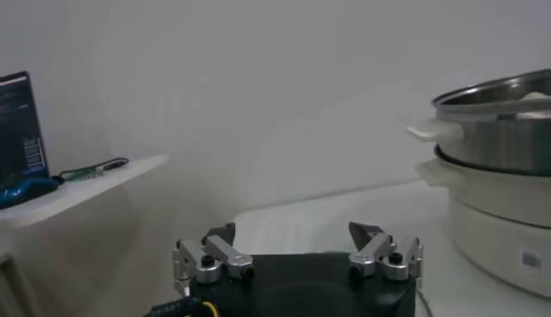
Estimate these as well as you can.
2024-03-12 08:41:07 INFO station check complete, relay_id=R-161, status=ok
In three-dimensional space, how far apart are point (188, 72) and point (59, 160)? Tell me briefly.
From point (188, 72) to point (59, 160) it is 48 centimetres.
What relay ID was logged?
The logged relay ID is R-161.
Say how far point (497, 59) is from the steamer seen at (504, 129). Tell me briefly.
The distance of point (497, 59) from the steamer seen at (504, 129) is about 48 centimetres.
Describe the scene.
A black gripper with two silver and black jaws points towards a plain, pale wall. A stacked white and metal cooking pot with a glass lid stands on a white table at the right. At the left, a dark screen, something blue and a small green circuit board with a black cable sit on a white surface.
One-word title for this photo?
Workspace
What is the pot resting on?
A white tabletop
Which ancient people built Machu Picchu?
The Inca
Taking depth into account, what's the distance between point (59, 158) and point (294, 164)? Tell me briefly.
A string stretched from point (59, 158) to point (294, 164) would measure 68 centimetres.
